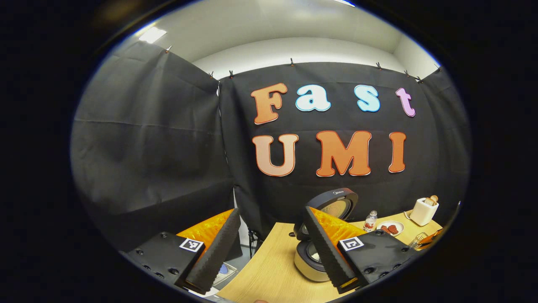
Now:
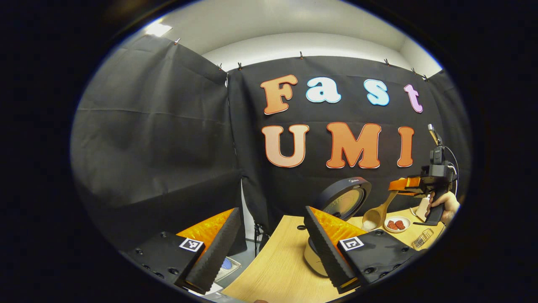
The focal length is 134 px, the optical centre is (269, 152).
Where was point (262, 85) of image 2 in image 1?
[252, 94]
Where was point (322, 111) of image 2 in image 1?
[312, 119]
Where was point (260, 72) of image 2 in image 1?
[251, 80]
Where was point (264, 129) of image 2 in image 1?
[254, 139]
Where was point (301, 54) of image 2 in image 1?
[291, 60]
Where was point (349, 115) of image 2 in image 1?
[339, 123]
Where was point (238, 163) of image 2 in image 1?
[230, 171]
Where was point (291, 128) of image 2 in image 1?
[280, 137]
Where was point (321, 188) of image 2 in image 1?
[310, 197]
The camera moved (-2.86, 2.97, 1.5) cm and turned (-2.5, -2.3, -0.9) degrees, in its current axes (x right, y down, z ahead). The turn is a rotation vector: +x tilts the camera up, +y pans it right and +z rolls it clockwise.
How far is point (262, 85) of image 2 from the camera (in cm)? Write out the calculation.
Same point in image 1: (252, 94)
Lens distortion: too large to triangulate
Depth ≈ 88.8 cm
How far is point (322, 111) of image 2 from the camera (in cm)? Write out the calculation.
Same point in image 1: (312, 119)
Lens distortion: too large to triangulate
Depth ≈ 75.9 cm
